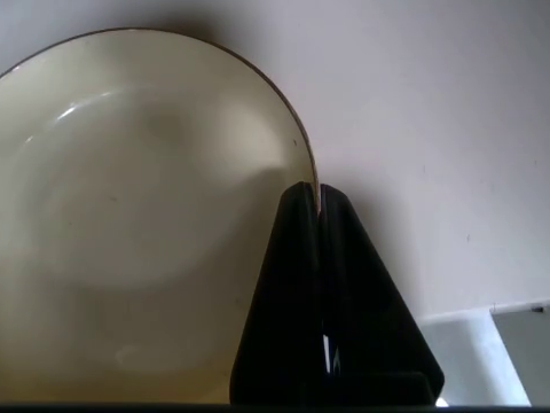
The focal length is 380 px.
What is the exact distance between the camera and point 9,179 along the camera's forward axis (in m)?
0.160

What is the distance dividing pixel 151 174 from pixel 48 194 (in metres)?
0.045

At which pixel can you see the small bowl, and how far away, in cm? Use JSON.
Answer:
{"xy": [104, 218], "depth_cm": 15.9}

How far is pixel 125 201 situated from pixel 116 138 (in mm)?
28

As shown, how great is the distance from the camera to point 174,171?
0.521ft

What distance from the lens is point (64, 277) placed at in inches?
6.11

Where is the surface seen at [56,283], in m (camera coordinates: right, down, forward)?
(-0.088, 0.031, 0.155)

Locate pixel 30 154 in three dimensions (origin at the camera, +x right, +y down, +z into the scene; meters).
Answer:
(-0.104, -0.022, 0.163)

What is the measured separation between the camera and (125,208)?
0.159 meters

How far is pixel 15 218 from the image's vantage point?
0.522 ft

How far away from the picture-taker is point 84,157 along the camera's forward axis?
16.3cm

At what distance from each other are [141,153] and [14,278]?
0.071m

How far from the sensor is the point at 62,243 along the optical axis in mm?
159

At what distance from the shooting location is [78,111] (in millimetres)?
164

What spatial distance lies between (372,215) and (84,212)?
11.8 centimetres
